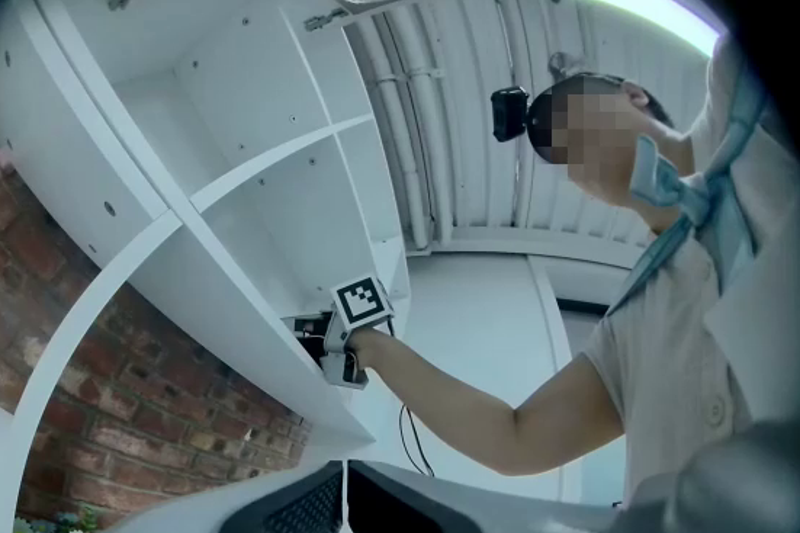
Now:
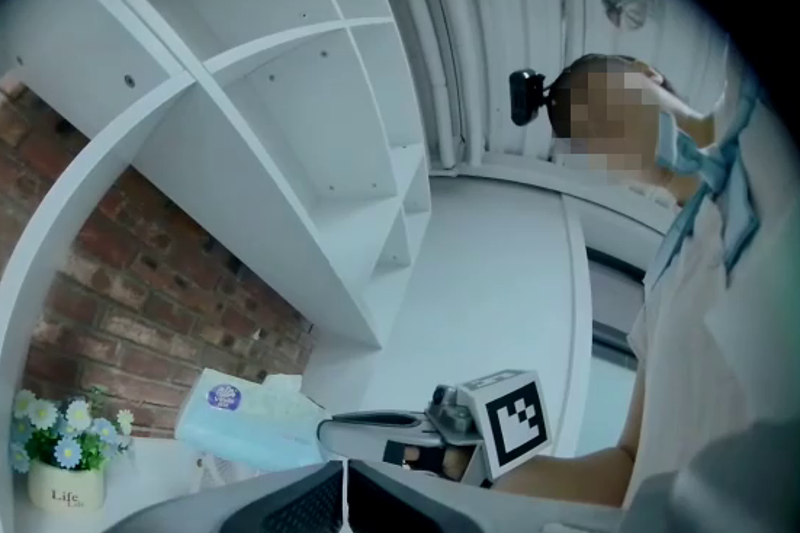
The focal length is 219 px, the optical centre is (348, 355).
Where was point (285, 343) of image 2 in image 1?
[276, 439]
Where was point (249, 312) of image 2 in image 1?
[239, 414]
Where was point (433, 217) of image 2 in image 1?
[412, 298]
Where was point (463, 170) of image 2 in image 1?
[436, 248]
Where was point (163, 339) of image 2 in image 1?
[153, 449]
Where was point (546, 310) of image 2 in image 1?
[529, 373]
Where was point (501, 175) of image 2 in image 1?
[470, 247]
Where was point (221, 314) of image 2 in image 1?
[212, 419]
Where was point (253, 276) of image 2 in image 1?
[243, 380]
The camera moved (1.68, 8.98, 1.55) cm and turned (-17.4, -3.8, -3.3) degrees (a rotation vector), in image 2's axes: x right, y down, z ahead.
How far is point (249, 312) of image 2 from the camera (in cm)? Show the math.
Same point in image 1: (239, 414)
Lens distortion: too large to triangulate
Depth by eye ≈ 57.5 cm
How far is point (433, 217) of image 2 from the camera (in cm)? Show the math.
Same point in image 1: (412, 298)
Lens distortion: too large to triangulate
Depth by eye ≈ 121.5 cm
